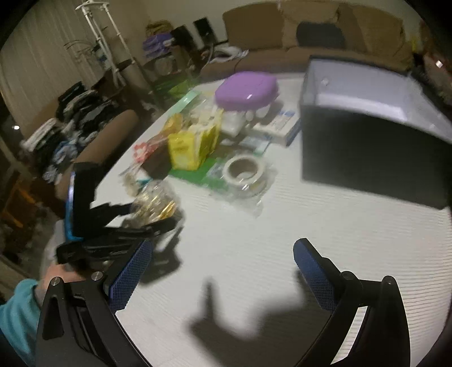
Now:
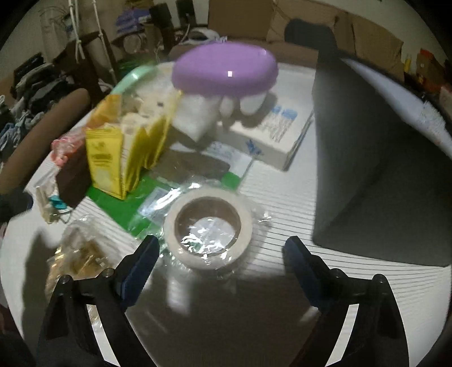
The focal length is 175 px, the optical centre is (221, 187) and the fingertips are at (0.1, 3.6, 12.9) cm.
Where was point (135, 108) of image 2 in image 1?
[190, 122]
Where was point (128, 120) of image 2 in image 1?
[193, 128]
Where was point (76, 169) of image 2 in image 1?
[160, 159]
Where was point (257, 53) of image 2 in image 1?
[263, 78]
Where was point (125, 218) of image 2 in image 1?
[198, 179]
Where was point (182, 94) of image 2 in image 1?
[224, 111]
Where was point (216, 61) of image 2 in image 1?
[240, 89]
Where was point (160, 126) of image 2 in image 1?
[214, 130]
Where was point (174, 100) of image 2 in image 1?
[219, 114]
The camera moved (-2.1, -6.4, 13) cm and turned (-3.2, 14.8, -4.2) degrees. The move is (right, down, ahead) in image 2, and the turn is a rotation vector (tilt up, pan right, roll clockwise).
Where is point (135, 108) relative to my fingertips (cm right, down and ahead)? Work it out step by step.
In image 1: (190, 122)
Lens distortion: too large to triangulate
Depth by eye ≈ 22.1 cm
Right of the camera ≈ -13.1 cm
Down from the camera ≈ -11.8 cm
Offset = (right, down, depth) - fingertips = (-13.1, -11.8, 22.1) - (0.1, 3.6, 12.9) = (-13.2, -15.4, 9.2) cm
If I closed now, would that point be between the fingertips? no
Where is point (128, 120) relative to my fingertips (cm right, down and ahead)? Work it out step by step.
In image 1: (193, 128)
Lens distortion: too large to triangulate
Depth by eye ≈ 17.2 cm
Right of the camera ≈ -10.8 cm
Down from the camera ≈ -7.8 cm
Offset = (right, down, depth) - fingertips = (-10.8, -7.8, 17.2) - (0.1, 3.6, 12.9) = (-10.9, -11.4, 4.3) cm
If I closed now, would that point be between the fingertips? no
